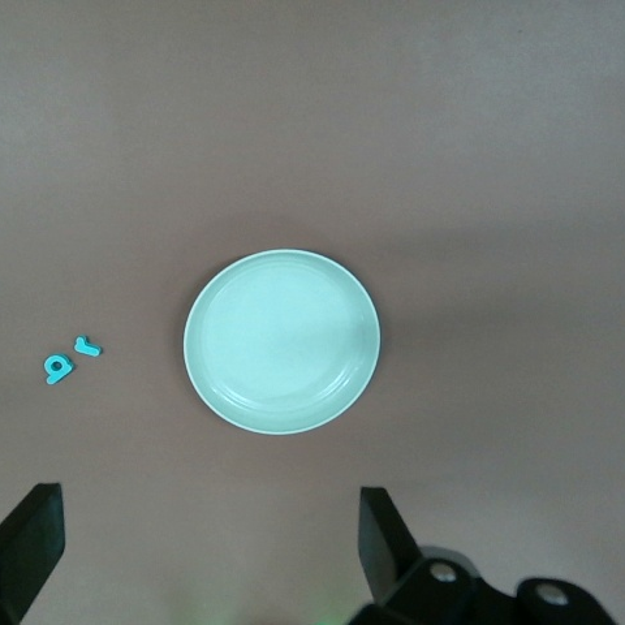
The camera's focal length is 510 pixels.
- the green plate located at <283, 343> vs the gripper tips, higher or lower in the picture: higher
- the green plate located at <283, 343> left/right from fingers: right 2.0 inches
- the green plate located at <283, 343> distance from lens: 20.9 inches
